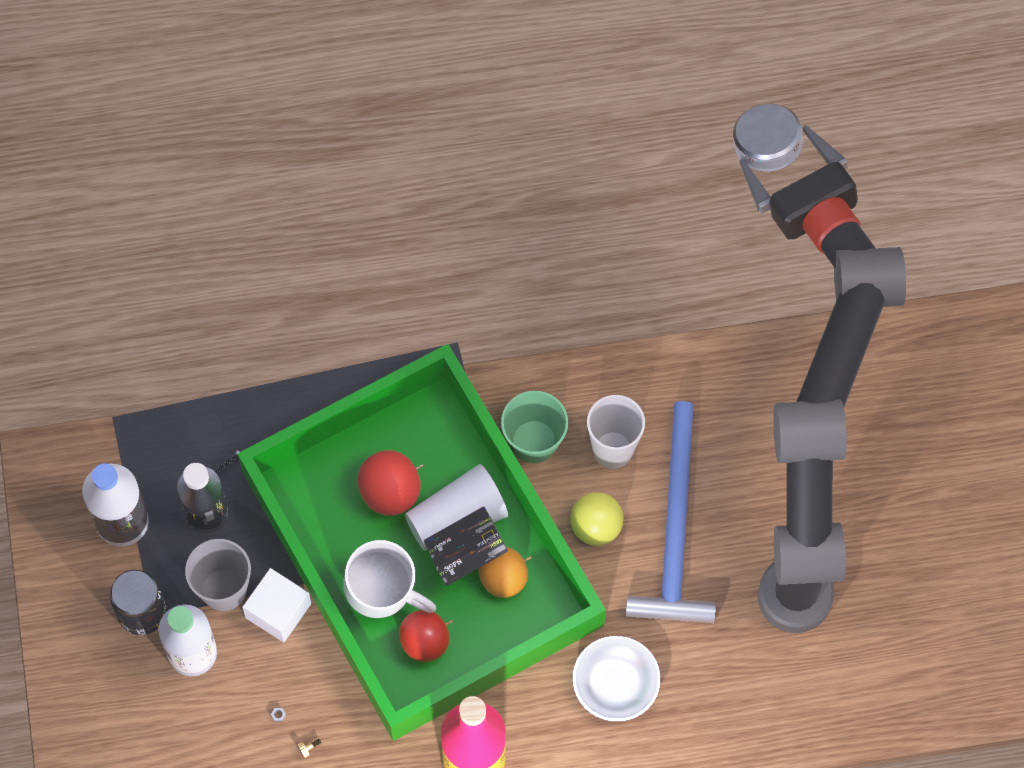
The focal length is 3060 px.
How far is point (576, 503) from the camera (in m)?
3.824
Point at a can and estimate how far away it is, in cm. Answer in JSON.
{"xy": [768, 137], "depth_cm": 379.3}
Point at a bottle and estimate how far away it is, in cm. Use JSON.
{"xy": [115, 504], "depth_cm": 372.0}
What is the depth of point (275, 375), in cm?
467.7
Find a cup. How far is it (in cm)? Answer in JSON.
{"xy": [615, 430], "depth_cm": 389.6}
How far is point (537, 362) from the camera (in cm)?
393.8
